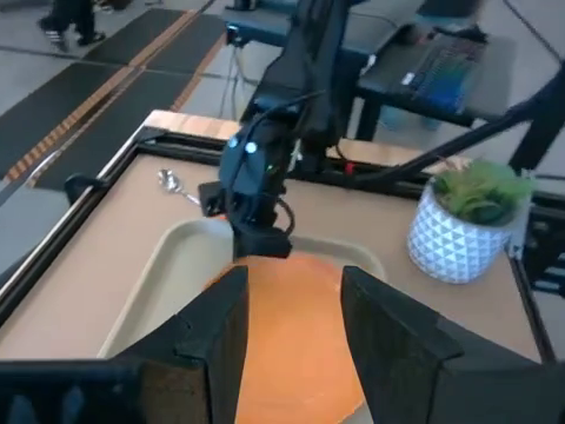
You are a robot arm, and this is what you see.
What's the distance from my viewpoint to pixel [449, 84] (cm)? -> 104 cm
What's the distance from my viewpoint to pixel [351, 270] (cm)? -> 10 cm
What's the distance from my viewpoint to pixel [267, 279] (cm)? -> 55 cm
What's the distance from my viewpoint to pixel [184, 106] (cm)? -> 284 cm
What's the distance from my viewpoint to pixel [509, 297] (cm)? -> 63 cm
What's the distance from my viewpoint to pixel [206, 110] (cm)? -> 282 cm
